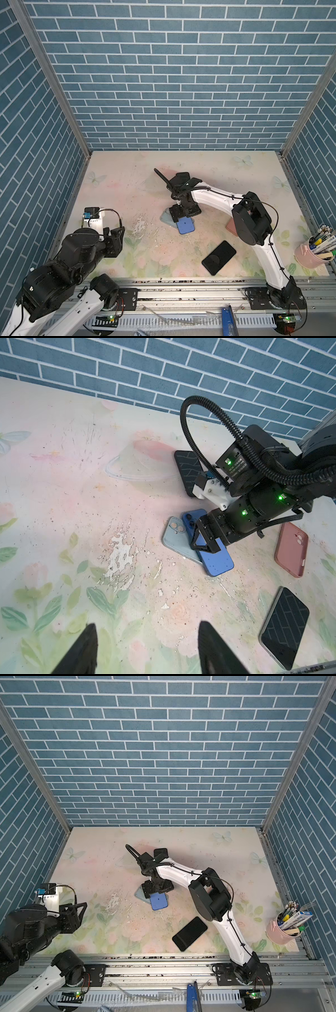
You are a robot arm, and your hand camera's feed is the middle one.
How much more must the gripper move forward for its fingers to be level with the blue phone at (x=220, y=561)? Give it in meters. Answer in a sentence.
Looking down the gripper's axis, the fingertips are behind the blue phone at (x=220, y=561) by 0.256 m.
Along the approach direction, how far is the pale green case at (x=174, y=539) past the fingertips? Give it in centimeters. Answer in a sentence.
Looking down the gripper's axis, the fingertips are behind the pale green case at (x=174, y=539) by 29.7 cm.
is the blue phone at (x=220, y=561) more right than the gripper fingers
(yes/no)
Yes
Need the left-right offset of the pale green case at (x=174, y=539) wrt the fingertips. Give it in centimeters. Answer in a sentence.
The left-right offset of the pale green case at (x=174, y=539) with respect to the end effector is 6.5 cm right.
